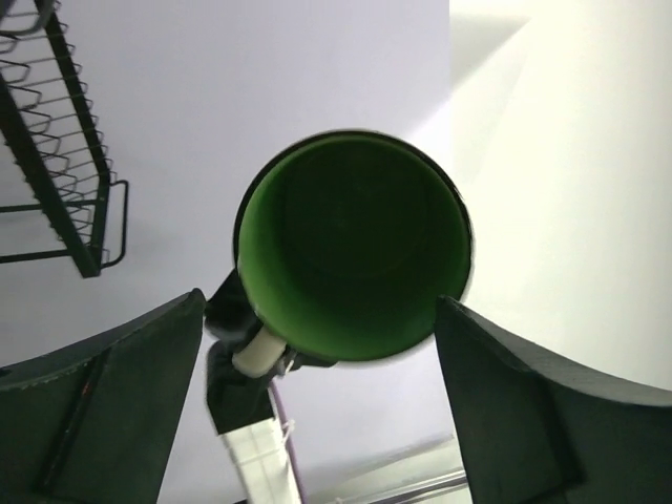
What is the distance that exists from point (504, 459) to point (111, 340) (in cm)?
9.3

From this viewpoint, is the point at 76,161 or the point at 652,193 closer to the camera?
the point at 76,161

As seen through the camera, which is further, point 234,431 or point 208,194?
point 208,194

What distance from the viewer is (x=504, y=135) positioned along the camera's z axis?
0.919m

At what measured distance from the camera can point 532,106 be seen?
0.924 metres

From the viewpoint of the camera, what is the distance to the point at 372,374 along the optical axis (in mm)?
902

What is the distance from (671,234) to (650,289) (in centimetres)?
15.7

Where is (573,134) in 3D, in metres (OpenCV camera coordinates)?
(0.567, -0.284, 0.965)

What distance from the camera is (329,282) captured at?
247mm

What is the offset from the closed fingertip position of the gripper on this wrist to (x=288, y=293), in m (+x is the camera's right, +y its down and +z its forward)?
(-0.018, 0.003, 0.068)

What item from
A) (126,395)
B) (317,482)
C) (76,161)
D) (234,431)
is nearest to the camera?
(126,395)

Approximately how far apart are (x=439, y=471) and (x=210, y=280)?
690 mm

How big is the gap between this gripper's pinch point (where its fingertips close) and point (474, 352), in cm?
6.0

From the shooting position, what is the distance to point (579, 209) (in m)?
1.008

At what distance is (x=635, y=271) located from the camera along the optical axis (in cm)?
109.2

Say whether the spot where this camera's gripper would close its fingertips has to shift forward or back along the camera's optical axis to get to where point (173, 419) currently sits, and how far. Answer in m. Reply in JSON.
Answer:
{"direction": "back", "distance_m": 0.026}

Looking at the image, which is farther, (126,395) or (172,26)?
(172,26)

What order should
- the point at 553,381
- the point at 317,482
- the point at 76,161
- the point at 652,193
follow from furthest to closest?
the point at 652,193
the point at 317,482
the point at 76,161
the point at 553,381

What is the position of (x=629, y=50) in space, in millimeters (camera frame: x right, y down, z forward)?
(696, -481, 959)

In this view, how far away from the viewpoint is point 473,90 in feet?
2.877

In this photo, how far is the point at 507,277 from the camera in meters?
0.990

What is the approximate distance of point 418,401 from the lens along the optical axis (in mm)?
950

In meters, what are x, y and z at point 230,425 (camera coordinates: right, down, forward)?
(-0.097, 0.160, 0.382)

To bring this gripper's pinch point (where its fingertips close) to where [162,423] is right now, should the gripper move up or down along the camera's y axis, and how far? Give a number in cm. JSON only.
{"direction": "down", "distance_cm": 3.0}

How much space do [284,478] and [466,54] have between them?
2.783 ft

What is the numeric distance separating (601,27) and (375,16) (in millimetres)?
569

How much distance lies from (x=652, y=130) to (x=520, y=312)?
22.23 inches
